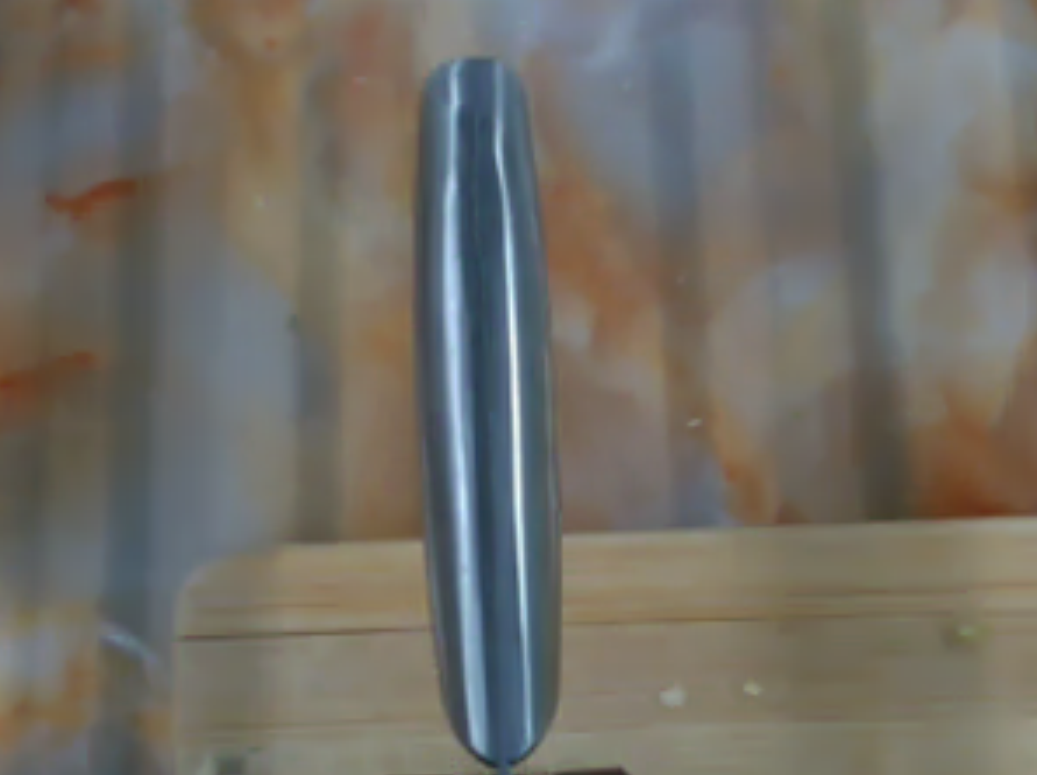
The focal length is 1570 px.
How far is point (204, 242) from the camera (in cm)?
35.2
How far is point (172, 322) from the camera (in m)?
0.35
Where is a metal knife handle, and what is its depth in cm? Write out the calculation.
Position in the image: (480, 242)
Edge pixels: (470, 60), (503, 764)
Size in the image = sqrt((503 - 470)^2 + (764 - 60)^2) = 705 px
True size: about 7.3 cm
Distance = focal length * true size / size in the image = 1570 * 7.3 / 705 = 16.3 cm
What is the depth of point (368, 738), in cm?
30.7
